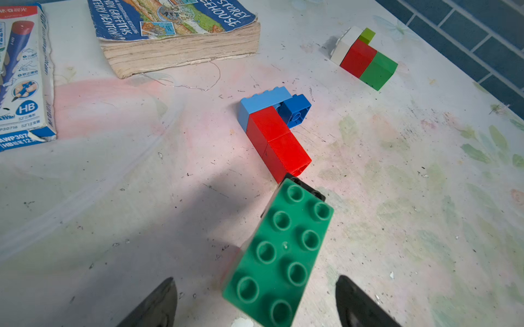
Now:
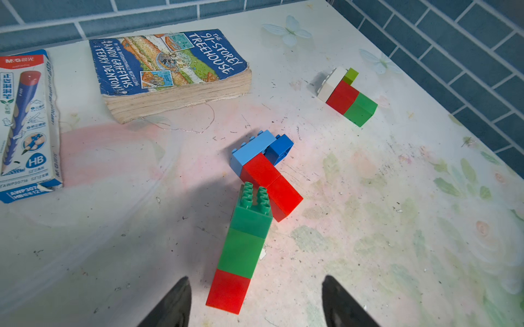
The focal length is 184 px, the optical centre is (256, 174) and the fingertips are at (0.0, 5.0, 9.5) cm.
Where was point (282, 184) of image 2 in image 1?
[290, 139]
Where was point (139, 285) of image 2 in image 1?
[139, 241]
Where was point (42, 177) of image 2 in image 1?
[34, 124]
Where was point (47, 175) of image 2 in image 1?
[39, 122]
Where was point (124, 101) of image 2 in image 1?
[122, 48]
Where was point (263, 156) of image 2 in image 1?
[273, 110]
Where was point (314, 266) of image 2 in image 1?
[333, 228]
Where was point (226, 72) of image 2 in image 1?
[232, 25]
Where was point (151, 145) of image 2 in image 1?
[153, 101]
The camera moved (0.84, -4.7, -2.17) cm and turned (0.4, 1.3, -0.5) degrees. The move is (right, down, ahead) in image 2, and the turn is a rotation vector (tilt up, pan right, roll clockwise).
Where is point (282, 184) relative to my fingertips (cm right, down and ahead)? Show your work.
In image 1: (290, 139)
Lens distortion: small
With the camera's turn undone = (290, 139) rotated by (-0.4, -1.3, 0.5) degrees = (286, 141)
Shift in y = 141 - 184 = -43 px
Pixels from centre = 141 - 174 = -33 px
Depth = (focal length · move down - pixels from centre · move ahead) / shift = (184 · (-4.7) - (-33) · (-2.17)) / (-43) = (-864.8 - 71.61) / (-43) = -936.41 / (-43) = 21.8 cm
Right of the camera = (x - centre x) · depth / focal length = (282 - 256) · 21.8 / 184 = 3.1 cm
Down from the camera = (y - centre y) · depth / focal length = (184 - 174) · 21.8 / 184 = 1.2 cm
From the fingertips = (right, down, depth) - fingertips = (3.1, 1.2, 21.8) - (0.0, 5.0, 9.5) = (3.1, -3.8, 12.3) cm
Between the fingers? no
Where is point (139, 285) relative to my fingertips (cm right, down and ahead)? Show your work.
In image 1: (139, 241)
Lens distortion: small, but non-square pixels can throw off triangulation
Depth by eye ≈ 18.2 cm
Right of the camera ≈ -11.6 cm
Down from the camera ≈ 10.2 cm
From the fingertips = (right, down, depth) - fingertips = (-11.6, 10.2, 18.2) - (0.0, 5.0, 9.5) = (-11.6, 5.2, 8.7) cm
Between the fingers? no
